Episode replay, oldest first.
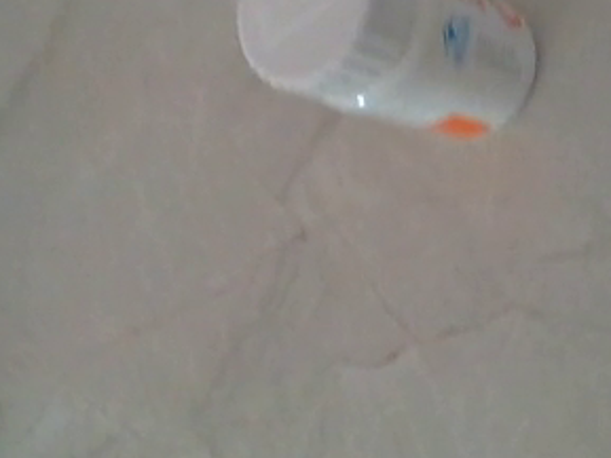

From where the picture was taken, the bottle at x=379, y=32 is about 182 millimetres away.
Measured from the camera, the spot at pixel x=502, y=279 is 241 millimetres away.
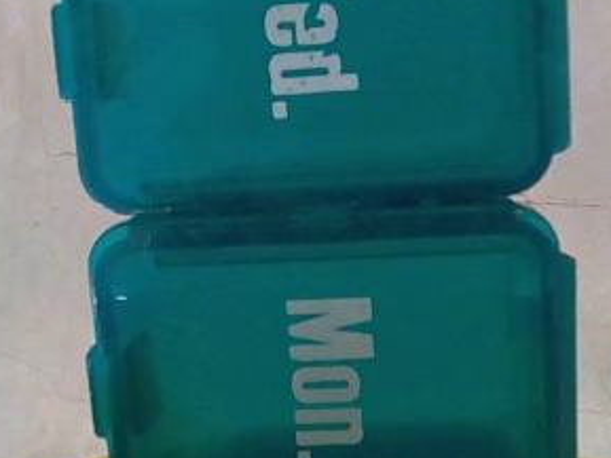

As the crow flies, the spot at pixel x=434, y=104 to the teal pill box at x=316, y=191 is 12 millimetres.
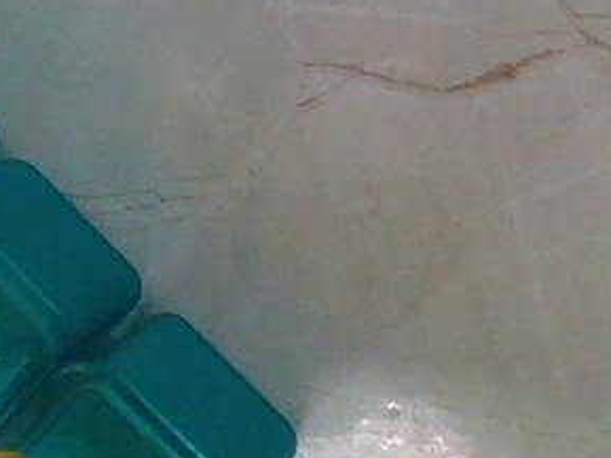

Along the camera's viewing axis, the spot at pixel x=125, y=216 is 112 millimetres out.
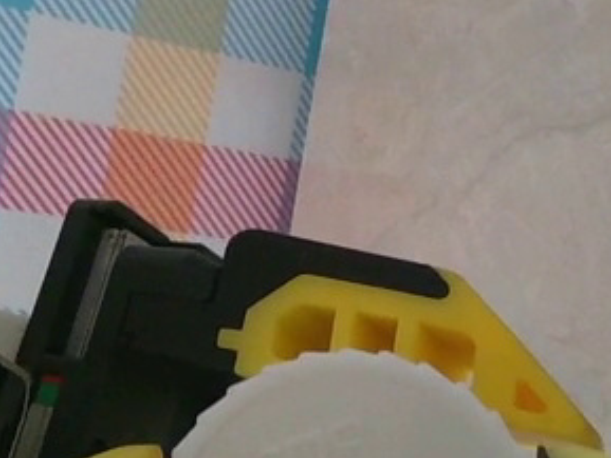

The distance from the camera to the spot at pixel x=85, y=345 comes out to 153 millimetres.
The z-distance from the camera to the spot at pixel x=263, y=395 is 86 millimetres.
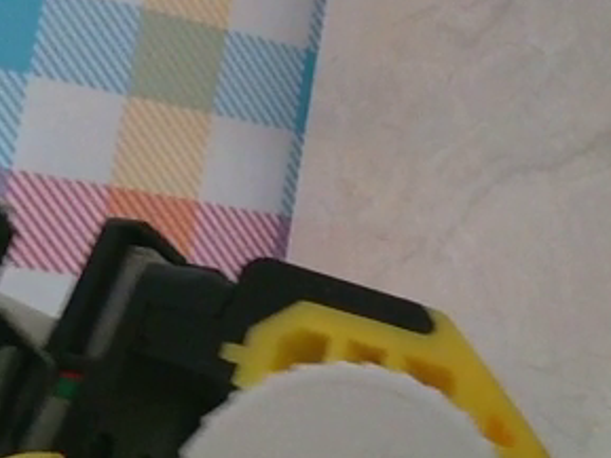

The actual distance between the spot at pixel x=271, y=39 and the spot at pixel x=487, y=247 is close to 439 millimetres.
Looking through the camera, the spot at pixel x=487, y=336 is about 468 millimetres away.
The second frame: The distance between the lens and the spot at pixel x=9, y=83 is 355 millimetres.
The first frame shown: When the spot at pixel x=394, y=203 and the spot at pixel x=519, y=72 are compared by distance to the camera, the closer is the spot at pixel x=519, y=72.
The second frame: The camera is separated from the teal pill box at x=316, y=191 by 67 millimetres.
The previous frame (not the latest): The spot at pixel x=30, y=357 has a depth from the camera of 151 millimetres.
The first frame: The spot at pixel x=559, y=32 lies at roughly 233 millimetres from the camera.
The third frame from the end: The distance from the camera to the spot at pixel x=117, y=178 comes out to 111 millimetres.
